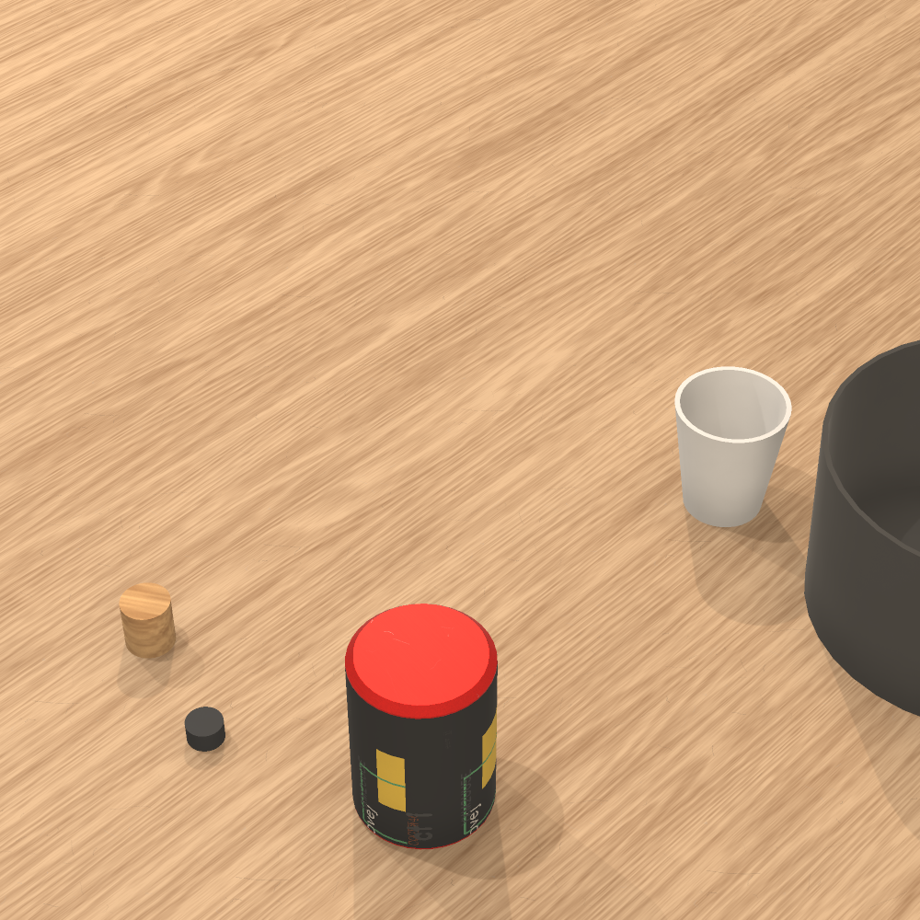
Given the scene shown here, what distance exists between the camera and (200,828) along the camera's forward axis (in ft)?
3.485

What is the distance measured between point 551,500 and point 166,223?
38.3 centimetres

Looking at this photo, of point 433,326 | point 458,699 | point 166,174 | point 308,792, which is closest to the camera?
point 458,699

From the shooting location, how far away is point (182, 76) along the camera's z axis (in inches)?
62.54

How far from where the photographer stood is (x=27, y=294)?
1389mm

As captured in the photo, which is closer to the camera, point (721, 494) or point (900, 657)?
point (900, 657)

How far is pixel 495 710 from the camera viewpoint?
1.019m

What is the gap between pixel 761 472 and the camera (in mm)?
1193

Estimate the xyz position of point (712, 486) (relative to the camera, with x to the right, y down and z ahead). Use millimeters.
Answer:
(146, 15, 1198)

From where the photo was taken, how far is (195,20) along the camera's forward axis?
64.93 inches

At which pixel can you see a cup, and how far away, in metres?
[724,465], 1.181 metres

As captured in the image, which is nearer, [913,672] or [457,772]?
[457,772]

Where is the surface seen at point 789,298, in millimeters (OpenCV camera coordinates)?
(220, -108, 1384)

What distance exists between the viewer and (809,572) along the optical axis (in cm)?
116.4

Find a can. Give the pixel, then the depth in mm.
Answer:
[422,724], 982 mm

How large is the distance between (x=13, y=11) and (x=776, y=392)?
77.8cm

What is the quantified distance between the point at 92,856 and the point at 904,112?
0.855 metres

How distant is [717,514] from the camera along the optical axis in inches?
47.86

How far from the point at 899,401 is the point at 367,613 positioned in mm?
328
